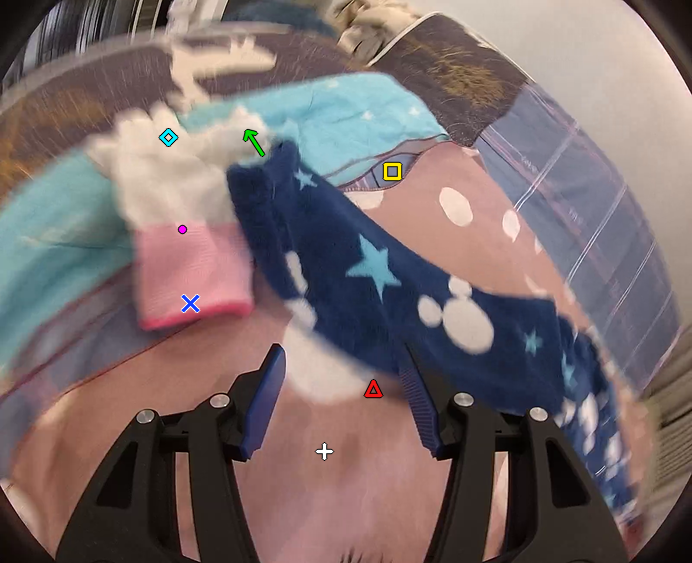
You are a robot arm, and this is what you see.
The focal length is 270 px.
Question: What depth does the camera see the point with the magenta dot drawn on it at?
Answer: The point with the magenta dot drawn on it is at a depth of 11.4 cm.

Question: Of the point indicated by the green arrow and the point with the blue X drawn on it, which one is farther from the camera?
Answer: Comparing how far the point with the blue X drawn on it and the point indicated by the green arrow are from the camera, the farther is the point indicated by the green arrow.

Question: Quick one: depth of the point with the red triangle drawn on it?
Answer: The point with the red triangle drawn on it has a depth from the camera of 16.4 cm.

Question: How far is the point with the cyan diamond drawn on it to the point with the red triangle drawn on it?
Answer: The real-world distance between the point with the cyan diamond drawn on it and the point with the red triangle drawn on it is approximately 20.2 cm.

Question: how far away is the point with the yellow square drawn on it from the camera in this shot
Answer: Along the camera's viewing axis, the point with the yellow square drawn on it is 31.9 cm out.

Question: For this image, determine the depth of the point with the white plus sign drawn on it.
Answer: The point with the white plus sign drawn on it has a depth from the camera of 12.6 cm.

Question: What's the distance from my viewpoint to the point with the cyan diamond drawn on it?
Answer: The distance from the camera to the point with the cyan diamond drawn on it is 11.3 cm.

